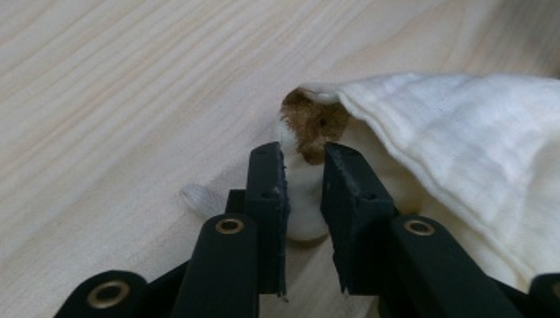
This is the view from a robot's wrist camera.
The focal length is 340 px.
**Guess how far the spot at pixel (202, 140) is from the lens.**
Its depth is about 12.1 centimeters.

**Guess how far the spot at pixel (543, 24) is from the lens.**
Its depth is about 14.2 centimeters.

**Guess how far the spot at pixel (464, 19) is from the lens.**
Its depth is about 14.2 centimeters.

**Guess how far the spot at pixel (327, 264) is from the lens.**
Its depth is about 10.4 centimeters.

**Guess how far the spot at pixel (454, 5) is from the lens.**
Its depth is about 14.5 centimeters.

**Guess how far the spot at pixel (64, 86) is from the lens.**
Its depth is about 12.8 centimeters.

